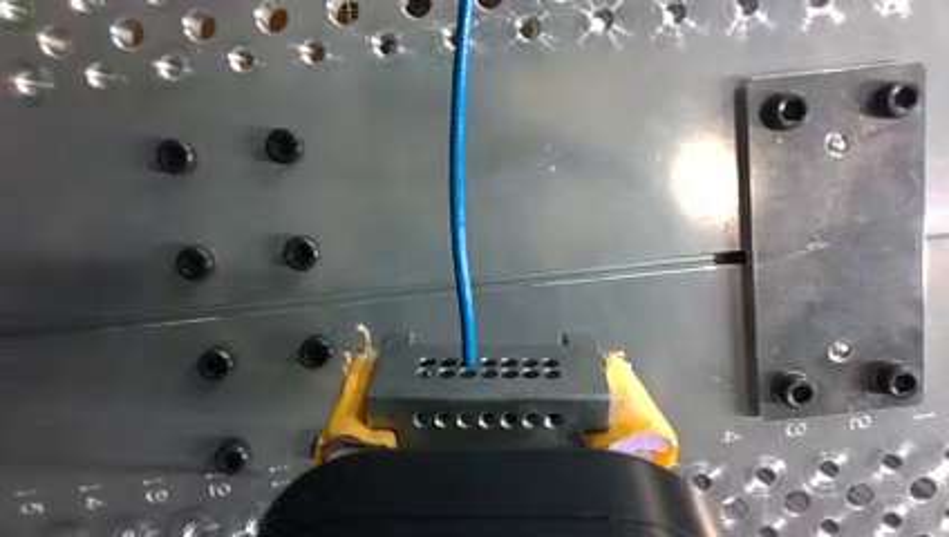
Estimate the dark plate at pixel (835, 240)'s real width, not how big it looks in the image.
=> roughly 5 cm
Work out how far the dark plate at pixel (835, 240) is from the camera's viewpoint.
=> I'd estimate 19 cm.
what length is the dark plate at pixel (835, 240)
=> around 10 cm
